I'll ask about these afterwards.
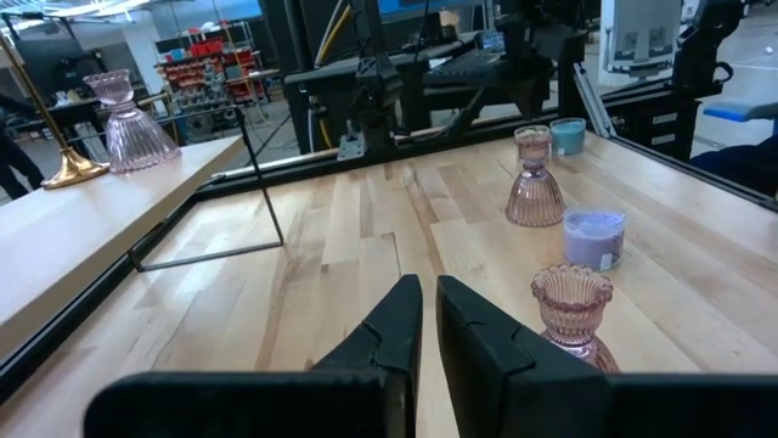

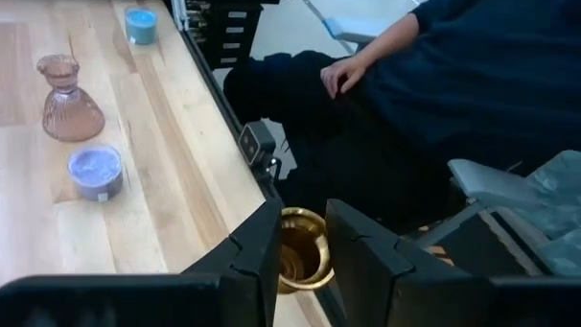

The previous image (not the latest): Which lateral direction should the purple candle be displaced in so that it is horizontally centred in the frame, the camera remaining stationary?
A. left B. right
A. left
